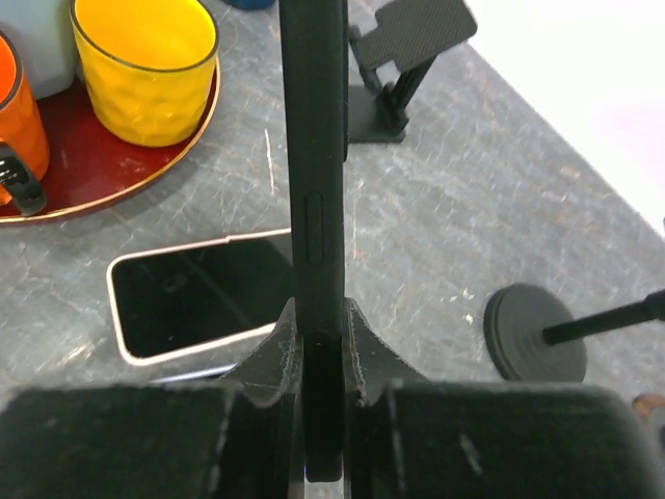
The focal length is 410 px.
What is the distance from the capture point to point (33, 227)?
268mm

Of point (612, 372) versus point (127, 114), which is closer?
point (127, 114)

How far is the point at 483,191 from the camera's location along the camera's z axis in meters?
0.45

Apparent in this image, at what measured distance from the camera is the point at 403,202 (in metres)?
0.40

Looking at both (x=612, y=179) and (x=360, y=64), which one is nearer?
(x=360, y=64)

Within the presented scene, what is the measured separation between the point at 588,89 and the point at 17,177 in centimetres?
63.2

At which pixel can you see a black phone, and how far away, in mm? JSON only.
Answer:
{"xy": [316, 156], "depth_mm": 88}

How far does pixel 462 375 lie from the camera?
34.6 centimetres

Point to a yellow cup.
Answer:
(145, 62)

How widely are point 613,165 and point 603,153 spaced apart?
2.3cm

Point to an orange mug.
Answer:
(12,114)

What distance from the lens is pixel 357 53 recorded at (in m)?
0.35

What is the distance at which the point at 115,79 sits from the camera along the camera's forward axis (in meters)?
0.25

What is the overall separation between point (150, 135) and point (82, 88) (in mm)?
72

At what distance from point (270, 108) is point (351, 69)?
0.405 feet

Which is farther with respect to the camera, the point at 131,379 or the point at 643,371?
the point at 643,371

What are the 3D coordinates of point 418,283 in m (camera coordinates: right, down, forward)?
(0.079, 0.029, 0.367)

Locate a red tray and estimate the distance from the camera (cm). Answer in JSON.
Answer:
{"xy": [73, 146], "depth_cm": 29.5}

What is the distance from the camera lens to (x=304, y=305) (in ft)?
0.33

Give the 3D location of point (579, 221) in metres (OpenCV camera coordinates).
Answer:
(0.306, -0.035, 0.496)

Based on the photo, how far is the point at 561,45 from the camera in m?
0.53

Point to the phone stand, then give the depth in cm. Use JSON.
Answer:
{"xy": [410, 47], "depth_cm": 32.7}
